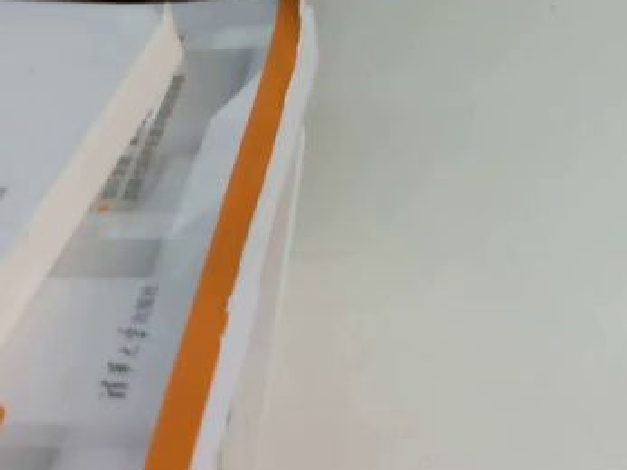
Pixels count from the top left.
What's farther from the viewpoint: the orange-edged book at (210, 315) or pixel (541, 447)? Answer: pixel (541, 447)
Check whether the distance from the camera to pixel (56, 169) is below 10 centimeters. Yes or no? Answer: no
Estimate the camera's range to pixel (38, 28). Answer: around 28.4 centimeters
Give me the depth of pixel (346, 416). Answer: around 32.5 centimeters
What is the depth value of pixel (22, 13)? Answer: around 29.0 centimeters
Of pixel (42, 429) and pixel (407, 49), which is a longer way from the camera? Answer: pixel (407, 49)
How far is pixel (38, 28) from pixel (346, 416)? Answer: around 14.0 centimeters
